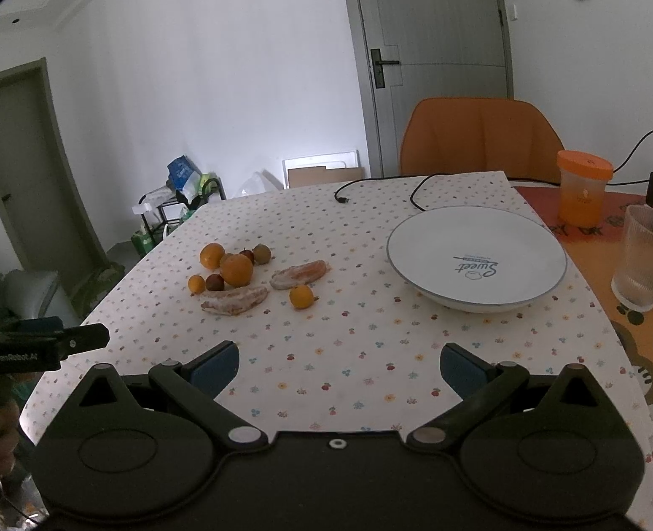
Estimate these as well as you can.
[request] What is the true 3D distance from point (x=386, y=392) to point (x=464, y=36) (m)? Round it. Return JSON.
[reply] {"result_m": 1.8}
[request] Compare the depth of point (x=294, y=362) and point (x=372, y=19); which is closer to the camera? Return JSON.
[reply] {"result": "point (x=294, y=362)"}
[request] Estimate the distance between the camera and point (x=464, y=36). (in m) Round it. Return JSON.
[reply] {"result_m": 1.2}
